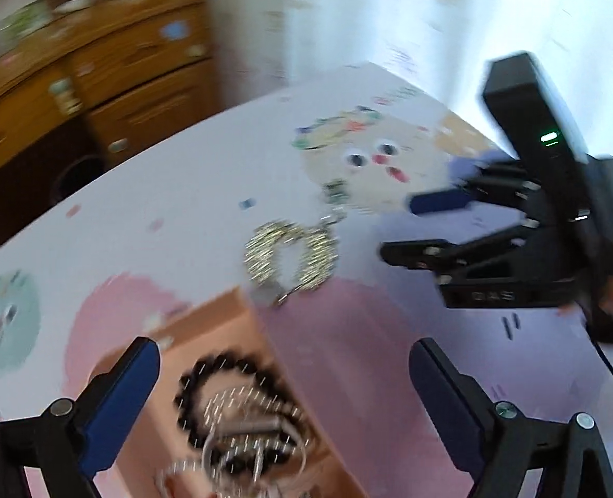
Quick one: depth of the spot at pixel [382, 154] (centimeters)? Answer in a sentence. The distance between the lens and the spot at pixel [382, 154] is 34.2 cm.
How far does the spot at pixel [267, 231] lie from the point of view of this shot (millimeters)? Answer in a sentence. The spot at pixel [267, 231] appears at a camera distance of 272 mm.
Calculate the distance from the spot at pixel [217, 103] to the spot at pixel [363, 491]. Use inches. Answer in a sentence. The actual distance between the spot at pixel [217, 103] and the spot at pixel [363, 491] is close to 34.9 in.
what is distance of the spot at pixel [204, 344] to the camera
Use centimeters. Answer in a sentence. The z-distance from the camera to the spot at pixel [204, 344] is 22.2 cm.
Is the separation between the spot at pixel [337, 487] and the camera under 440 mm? yes
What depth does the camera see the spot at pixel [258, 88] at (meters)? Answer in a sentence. The spot at pixel [258, 88] lies at roughly 0.636 m from the camera.
